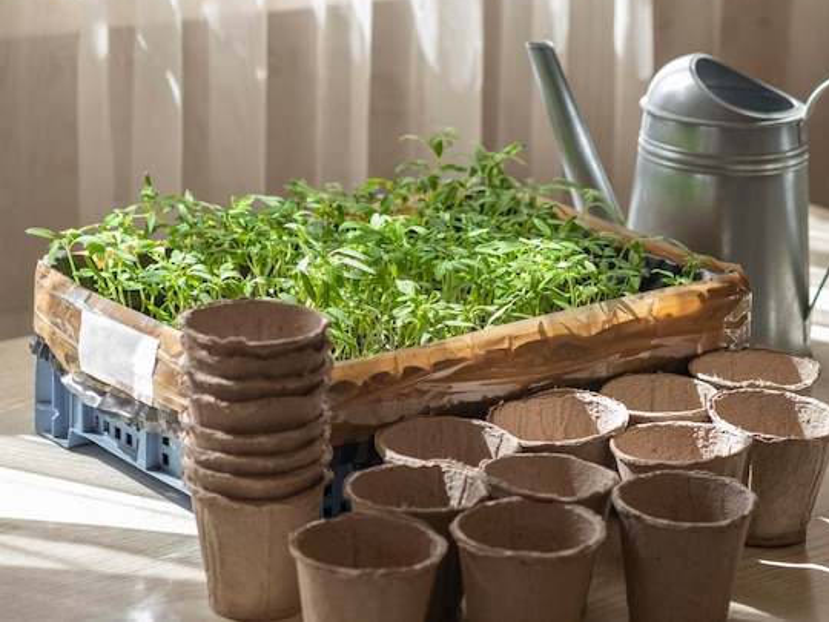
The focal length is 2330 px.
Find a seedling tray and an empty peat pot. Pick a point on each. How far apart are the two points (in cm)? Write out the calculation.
Seedling tray: at (433, 366), depth ~ 140.4 cm
Empty peat pot: at (782, 456), depth ~ 139.0 cm
Gap in the image plane ~ 21.5 cm
Depth gap = 140.4 - 139.0 = 1.4 cm
Straight-line distance = sqrt(gap in the image plane**2 + depth gap**2) = sqrt(21.5**2 + 1.4**2) = 21.5 cm
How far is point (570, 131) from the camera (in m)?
1.741
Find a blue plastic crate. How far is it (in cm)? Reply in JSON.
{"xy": [154, 446], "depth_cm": 143.7}
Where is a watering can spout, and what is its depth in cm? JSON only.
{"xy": [571, 132], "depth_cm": 174.1}
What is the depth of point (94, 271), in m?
1.502
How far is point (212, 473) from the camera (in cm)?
127.3
